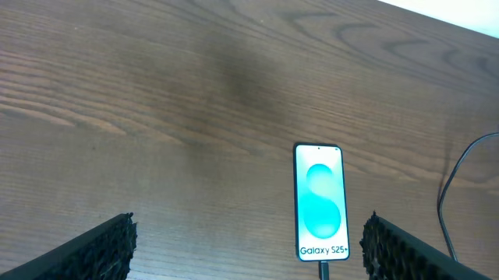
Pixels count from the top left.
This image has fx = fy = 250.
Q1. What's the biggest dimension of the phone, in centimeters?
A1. 15.8

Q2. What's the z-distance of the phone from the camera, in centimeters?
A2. 34.5

